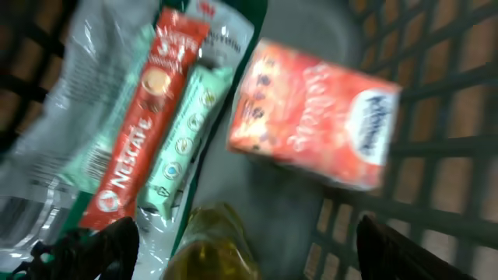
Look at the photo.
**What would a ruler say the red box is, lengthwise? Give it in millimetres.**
around 74 mm

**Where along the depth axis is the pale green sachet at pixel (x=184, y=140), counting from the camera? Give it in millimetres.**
It's about 177 mm away.

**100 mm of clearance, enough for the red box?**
yes

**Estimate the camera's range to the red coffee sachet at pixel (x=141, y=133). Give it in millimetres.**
It's 163 mm away.

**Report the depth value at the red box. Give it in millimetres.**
That's 113 mm.

